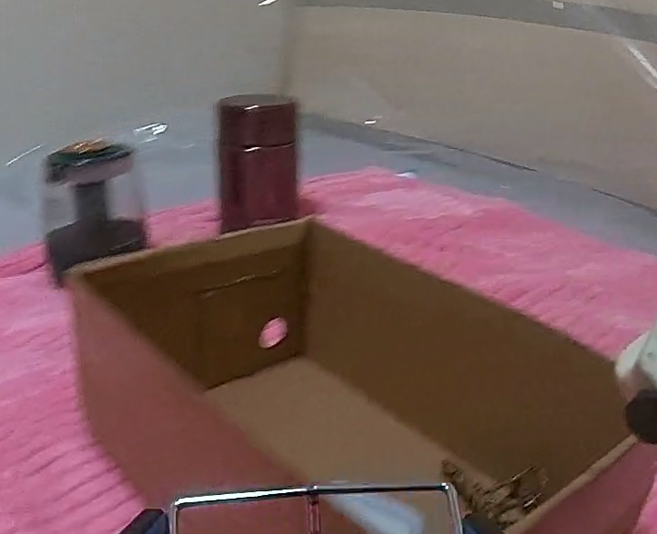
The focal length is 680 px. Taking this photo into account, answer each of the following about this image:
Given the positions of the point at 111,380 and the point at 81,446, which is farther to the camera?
the point at 81,446

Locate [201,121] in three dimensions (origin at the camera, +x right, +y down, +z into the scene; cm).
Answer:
(-29.6, -35.0, 156.6)

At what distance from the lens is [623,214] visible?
3.540 ft

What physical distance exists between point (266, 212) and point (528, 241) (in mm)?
360

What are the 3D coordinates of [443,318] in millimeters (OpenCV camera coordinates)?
(80, 35, 470)

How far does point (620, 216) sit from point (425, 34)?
634 millimetres

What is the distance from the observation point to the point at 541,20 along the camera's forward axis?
121.7 cm

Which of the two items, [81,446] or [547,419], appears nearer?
[547,419]

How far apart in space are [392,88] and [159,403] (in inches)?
51.45

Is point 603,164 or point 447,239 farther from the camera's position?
point 603,164

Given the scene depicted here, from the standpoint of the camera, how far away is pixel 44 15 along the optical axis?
4.384ft

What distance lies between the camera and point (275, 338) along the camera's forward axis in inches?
23.00

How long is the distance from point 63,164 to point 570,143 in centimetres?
90.2

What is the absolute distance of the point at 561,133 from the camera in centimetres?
121.4

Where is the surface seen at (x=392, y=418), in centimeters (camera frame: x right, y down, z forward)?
(5.0, 11.7, 51.8)

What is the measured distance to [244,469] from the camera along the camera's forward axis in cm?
27.6

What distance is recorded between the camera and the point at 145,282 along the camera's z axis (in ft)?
1.55

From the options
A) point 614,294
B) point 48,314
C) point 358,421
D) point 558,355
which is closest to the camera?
point 558,355

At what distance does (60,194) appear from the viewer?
71.4cm

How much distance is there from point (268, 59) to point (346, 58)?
235 millimetres

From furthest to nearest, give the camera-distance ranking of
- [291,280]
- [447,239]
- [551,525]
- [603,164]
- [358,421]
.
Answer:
[603,164] > [447,239] > [291,280] > [358,421] > [551,525]

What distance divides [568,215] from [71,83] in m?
1.09

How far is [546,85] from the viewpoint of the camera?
4.018 ft
